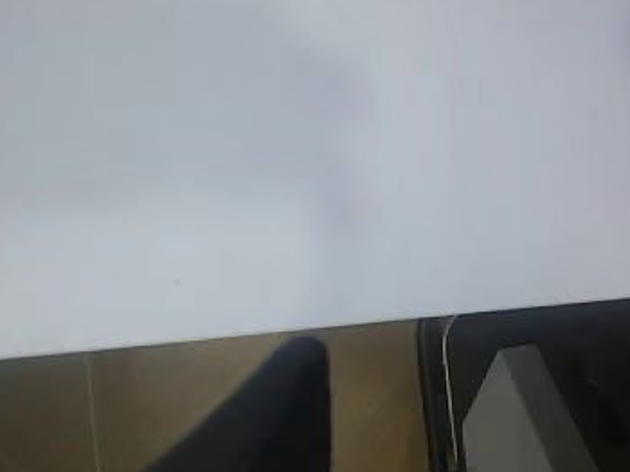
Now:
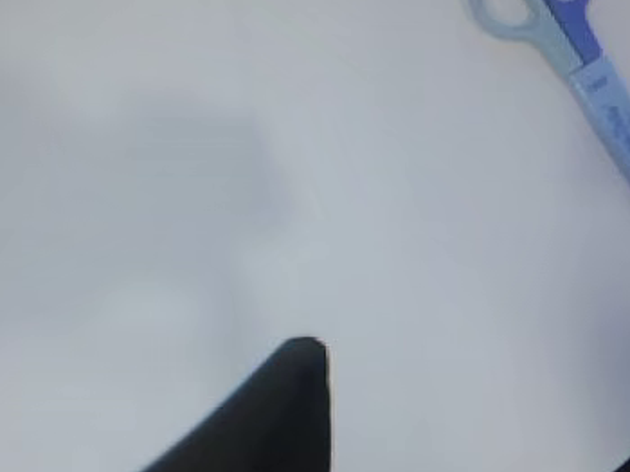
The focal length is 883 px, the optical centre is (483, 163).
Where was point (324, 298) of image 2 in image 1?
[415, 93]
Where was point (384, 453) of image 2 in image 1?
[479, 248]
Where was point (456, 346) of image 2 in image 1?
[552, 144]
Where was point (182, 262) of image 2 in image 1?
[268, 54]
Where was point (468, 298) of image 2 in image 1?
[565, 94]
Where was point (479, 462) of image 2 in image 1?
[576, 259]
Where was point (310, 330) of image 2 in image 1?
[401, 126]
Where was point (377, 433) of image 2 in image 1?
[471, 229]
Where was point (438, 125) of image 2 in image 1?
out of view
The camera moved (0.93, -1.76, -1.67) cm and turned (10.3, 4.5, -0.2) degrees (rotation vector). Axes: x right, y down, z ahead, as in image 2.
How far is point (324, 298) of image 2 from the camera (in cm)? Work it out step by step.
Match in image 1: (415, 93)
Lens distortion: small
Corrected for the turn = (415, 93) rotated by (-10.3, -4.5, 0.2) degrees = (344, 252)
Shift in y = 252 − 298 = -46 px
Pixels from centre = 252 − 163 = 89 px
Depth = (focal length × move down − pixels from centre × move ahead) ÷ shift = (883 × (-1.76) − 89 × (-1.67)) ÷ (-46) = (-1554.08 − (-148.63)) ÷ (-46) = -1405.45 ÷ (-46) = 30.6 cm
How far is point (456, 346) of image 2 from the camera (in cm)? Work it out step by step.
Match in image 1: (552, 144)
Lens distortion: small
Corrected for the turn = (552, 144) rotated by (-10.3, -4.5, 0.2) degrees = (483, 304)
Shift in y = 304 − 346 = -42 px
Pixels from centre = 304 − 163 = 141 px
Depth = (focal length × move down − pixels from centre × move ahead) ÷ shift = (883 × (-1.76) − 141 × (-1.67)) ÷ (-42) = (-1554.08 − (-235.47)) ÷ (-42) = -1318.61 ÷ (-42) = 31.4 cm
